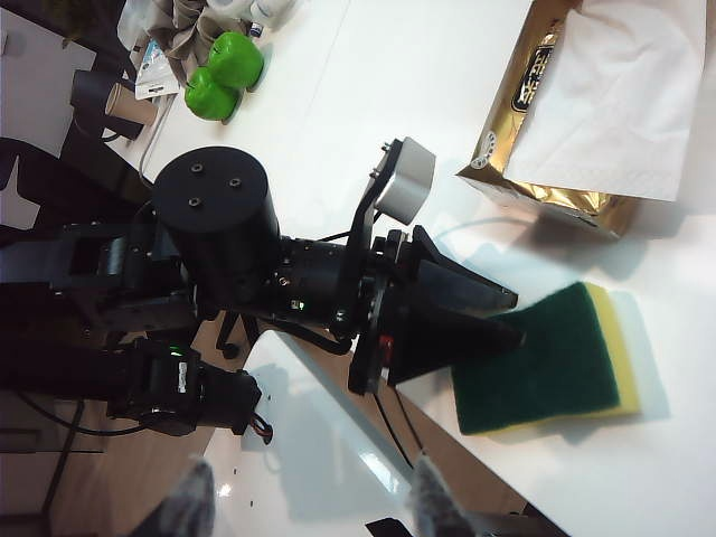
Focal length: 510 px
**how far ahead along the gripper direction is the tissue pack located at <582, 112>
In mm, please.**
Approx. 220 mm.

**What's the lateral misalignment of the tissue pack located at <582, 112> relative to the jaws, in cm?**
Right by 12.2 cm.

